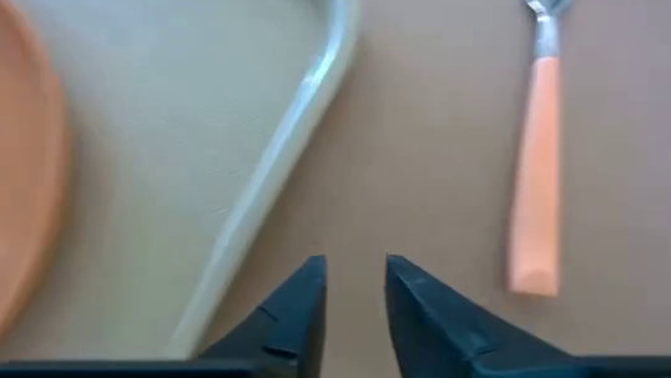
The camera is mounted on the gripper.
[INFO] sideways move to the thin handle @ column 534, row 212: 0.08 m right
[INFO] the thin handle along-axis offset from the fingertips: 0.08 m
